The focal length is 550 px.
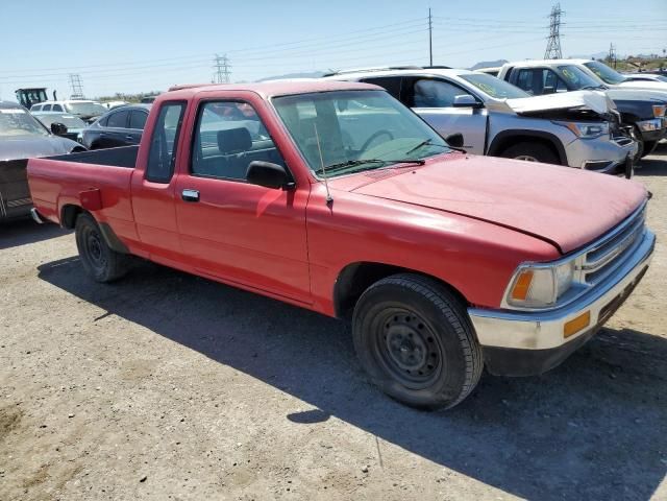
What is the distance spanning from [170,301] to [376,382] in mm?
2549

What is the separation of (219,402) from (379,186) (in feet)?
5.45

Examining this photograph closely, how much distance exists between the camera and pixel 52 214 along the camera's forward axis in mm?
5914

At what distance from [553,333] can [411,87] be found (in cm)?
652

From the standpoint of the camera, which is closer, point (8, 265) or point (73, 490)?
point (73, 490)

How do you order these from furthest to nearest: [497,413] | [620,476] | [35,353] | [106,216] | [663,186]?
1. [663,186]
2. [106,216]
3. [35,353]
4. [497,413]
5. [620,476]

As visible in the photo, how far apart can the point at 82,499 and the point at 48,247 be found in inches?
215

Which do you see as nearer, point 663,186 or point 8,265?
point 8,265

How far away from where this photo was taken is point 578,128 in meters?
7.10

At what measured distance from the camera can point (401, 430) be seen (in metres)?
3.04

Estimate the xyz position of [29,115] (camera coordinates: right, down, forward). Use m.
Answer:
(-5.26, -2.34, 9.52)

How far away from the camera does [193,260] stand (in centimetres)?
432

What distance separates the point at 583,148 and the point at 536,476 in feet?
18.0

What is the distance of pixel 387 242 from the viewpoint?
2.98m

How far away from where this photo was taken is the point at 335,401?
336 cm

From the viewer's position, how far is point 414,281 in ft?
9.73

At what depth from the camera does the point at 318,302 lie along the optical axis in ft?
11.5

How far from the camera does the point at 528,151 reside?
24.5ft

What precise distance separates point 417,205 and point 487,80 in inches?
244

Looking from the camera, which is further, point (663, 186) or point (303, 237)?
point (663, 186)

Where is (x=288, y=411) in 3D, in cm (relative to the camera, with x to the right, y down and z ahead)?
(-27, 96, 328)

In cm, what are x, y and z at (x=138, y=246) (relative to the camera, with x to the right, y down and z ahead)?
(-174, -3, 490)

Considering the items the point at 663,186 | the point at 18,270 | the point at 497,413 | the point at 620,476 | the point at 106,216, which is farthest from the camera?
the point at 663,186
